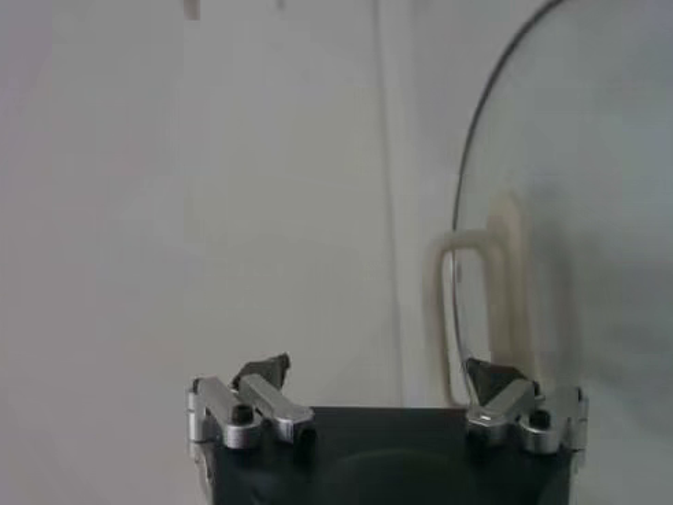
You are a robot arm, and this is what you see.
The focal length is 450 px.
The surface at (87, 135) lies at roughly 0.566m from the camera.
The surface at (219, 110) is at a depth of 0.577m.
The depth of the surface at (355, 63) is 0.586m.
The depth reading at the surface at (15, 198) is 0.560m.
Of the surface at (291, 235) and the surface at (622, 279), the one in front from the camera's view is the surface at (622, 279).
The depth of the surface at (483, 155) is 0.301m.
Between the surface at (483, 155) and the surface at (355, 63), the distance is 0.345m.
